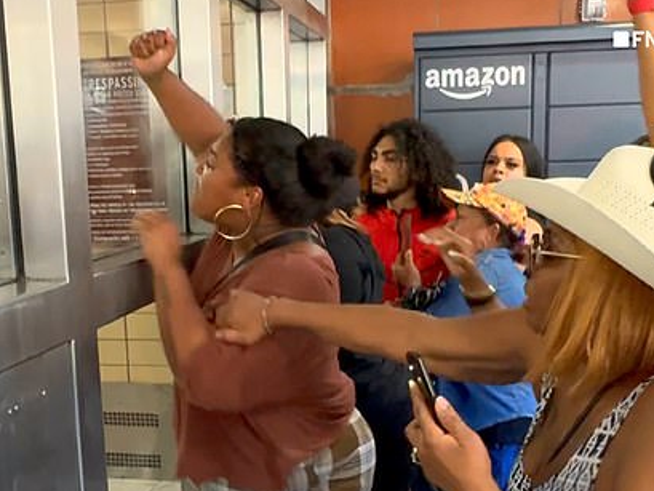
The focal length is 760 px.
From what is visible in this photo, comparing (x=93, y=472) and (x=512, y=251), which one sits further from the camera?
(x=512, y=251)

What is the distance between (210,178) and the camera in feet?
5.41

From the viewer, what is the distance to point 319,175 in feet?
5.50

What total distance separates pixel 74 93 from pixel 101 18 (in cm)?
72

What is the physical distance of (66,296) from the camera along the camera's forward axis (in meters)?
1.37

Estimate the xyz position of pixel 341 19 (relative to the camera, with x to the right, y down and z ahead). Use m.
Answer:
(0.09, -1.44, 4.86)

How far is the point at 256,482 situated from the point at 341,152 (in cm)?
74

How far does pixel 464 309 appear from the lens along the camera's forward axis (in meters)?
2.40

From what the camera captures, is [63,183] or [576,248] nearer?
[576,248]

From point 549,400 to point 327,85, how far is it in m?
3.87

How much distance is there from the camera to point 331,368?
1.67 meters

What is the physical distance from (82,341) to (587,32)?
11.4ft

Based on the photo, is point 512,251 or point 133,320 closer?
point 512,251

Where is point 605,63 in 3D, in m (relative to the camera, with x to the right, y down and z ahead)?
(1.49, -0.98, 4.17)

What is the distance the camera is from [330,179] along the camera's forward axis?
66.5 inches

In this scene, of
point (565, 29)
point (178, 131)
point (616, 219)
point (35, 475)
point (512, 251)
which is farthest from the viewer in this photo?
point (565, 29)

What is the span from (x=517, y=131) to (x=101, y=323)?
10.8 ft

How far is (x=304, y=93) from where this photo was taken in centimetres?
458

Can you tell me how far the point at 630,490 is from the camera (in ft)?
2.79

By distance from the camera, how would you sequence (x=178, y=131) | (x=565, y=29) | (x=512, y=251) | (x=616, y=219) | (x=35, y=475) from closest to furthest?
1. (x=616, y=219)
2. (x=35, y=475)
3. (x=178, y=131)
4. (x=512, y=251)
5. (x=565, y=29)

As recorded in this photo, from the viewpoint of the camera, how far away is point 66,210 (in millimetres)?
1385

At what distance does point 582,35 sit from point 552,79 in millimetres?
265

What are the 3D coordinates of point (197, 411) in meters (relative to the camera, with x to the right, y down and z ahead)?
(-0.28, 0.35, 1.61)
